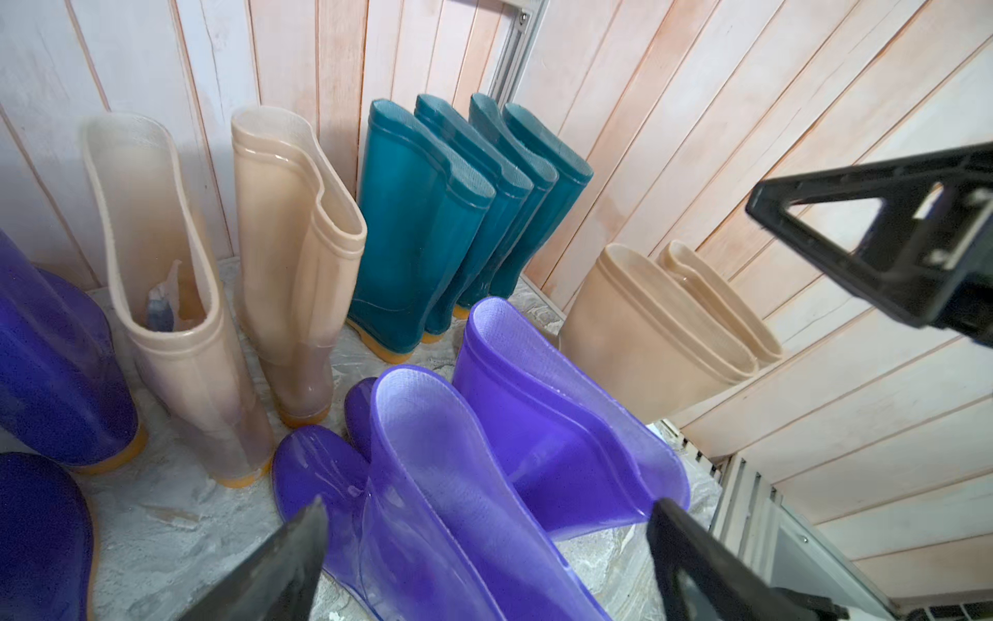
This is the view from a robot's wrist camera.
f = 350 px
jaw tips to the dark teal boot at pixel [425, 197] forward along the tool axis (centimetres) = 29.8
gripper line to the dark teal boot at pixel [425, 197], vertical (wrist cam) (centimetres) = 3.1 up
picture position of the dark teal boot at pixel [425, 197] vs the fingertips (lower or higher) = higher
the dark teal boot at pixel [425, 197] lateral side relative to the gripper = left
